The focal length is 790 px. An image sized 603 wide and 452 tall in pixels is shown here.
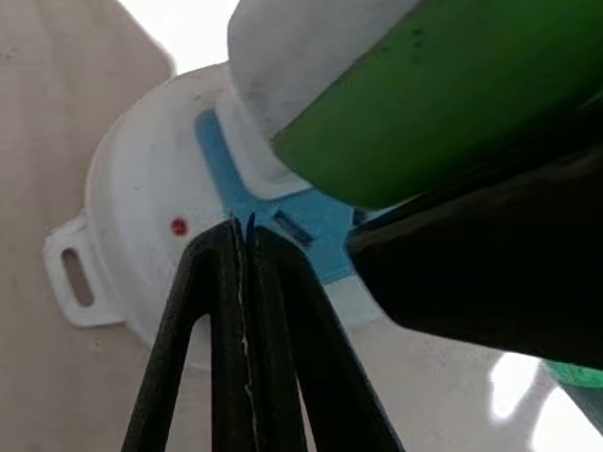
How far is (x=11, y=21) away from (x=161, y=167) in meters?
0.057

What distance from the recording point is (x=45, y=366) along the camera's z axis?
0.471ft

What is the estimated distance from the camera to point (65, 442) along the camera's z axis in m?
0.143

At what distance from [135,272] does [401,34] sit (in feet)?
0.222

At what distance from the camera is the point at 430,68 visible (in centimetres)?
7.9

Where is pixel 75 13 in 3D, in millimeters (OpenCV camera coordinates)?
(-48, -45, 163)

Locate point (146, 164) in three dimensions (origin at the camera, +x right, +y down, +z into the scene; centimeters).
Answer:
(-2.6, -1.0, 12.8)

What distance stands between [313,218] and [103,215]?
0.037m

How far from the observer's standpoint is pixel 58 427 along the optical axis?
0.468ft

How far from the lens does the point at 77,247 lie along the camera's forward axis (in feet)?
0.477

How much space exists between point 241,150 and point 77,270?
0.047m

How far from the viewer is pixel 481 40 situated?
7.6 cm

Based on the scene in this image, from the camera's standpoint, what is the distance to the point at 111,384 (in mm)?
149

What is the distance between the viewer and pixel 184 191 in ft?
0.414

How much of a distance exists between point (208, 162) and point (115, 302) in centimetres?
3.4

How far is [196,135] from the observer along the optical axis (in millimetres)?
127

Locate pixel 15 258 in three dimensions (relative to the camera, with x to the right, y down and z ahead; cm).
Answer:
(-5.5, 0.6, 14.5)
